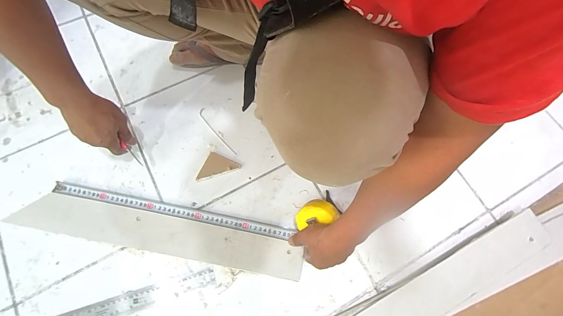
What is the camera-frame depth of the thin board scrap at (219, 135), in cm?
58.0
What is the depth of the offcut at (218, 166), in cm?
54.8
